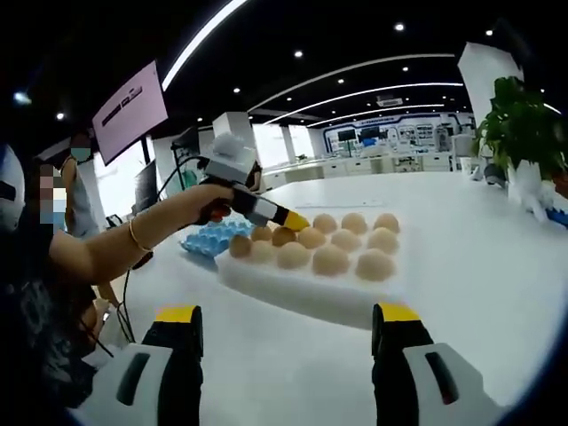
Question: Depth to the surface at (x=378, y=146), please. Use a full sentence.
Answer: From the viewpoint of this photo, the surface at (x=378, y=146) is 261.4 centimetres away.

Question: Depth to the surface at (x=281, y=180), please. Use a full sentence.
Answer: From the viewpoint of this photo, the surface at (x=281, y=180) is 353.5 centimetres away.

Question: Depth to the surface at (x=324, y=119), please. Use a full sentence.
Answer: From the viewpoint of this photo, the surface at (x=324, y=119) is 560.0 centimetres away.

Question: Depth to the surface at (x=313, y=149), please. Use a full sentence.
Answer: From the viewpoint of this photo, the surface at (x=313, y=149) is 566.6 centimetres away.

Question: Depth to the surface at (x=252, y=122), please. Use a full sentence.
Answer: From the viewpoint of this photo, the surface at (x=252, y=122) is 522.4 centimetres away.

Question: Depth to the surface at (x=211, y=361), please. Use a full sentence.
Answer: From the viewpoint of this photo, the surface at (x=211, y=361) is 14.1 centimetres away.

